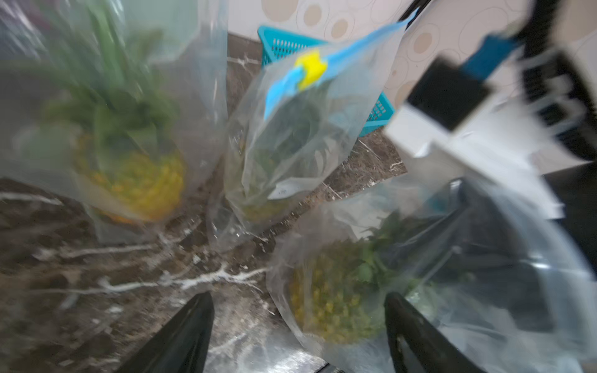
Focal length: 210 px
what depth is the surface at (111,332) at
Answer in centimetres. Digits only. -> 22.7
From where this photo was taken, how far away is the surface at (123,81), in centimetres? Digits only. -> 14.8
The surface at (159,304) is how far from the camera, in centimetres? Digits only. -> 25.6
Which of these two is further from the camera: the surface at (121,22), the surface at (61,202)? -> surface at (61,202)
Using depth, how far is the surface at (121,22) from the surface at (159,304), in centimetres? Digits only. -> 27.0
